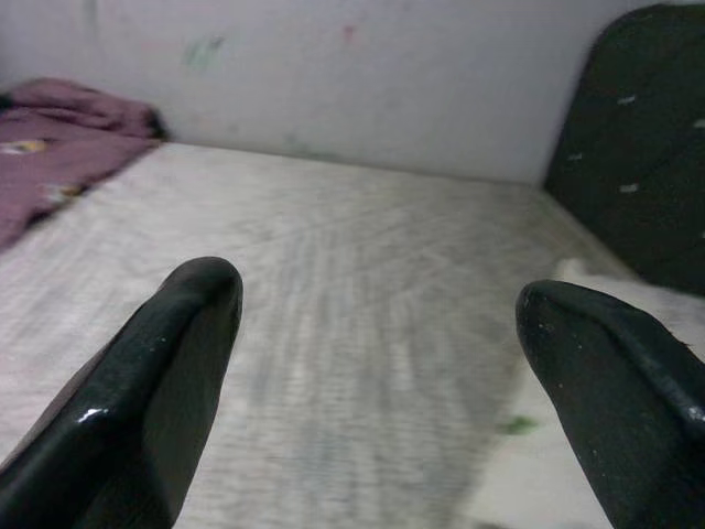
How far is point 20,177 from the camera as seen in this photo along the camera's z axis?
40.13 inches

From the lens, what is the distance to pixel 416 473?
0.524 metres

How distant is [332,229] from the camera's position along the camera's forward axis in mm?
1036

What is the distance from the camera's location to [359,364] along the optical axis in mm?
669

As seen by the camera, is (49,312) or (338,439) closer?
(338,439)

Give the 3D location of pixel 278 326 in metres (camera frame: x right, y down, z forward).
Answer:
(-0.123, 0.100, 0.718)

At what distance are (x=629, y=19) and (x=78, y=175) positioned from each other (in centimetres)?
141.0

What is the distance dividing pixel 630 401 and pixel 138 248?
930mm

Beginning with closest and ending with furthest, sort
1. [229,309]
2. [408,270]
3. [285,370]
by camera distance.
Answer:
[229,309], [285,370], [408,270]

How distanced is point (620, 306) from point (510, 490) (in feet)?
1.274

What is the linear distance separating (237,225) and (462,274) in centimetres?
50.3

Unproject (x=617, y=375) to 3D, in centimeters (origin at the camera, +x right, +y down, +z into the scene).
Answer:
(4.2, 1.8, 7.1)

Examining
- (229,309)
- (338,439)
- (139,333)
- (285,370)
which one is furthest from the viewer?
(285,370)

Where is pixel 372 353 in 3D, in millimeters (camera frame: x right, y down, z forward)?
(28, 138, 695)

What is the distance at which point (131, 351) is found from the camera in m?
0.065

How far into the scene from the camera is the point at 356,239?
100.7 cm

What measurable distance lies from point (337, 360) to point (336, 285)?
0.202 meters

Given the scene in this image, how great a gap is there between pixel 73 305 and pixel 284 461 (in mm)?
446

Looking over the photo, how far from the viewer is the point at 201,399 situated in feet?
0.260

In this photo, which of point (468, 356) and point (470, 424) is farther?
point (468, 356)

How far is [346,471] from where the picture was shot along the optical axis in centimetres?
51.5

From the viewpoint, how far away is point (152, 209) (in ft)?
3.343

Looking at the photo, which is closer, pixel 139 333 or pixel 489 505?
pixel 139 333
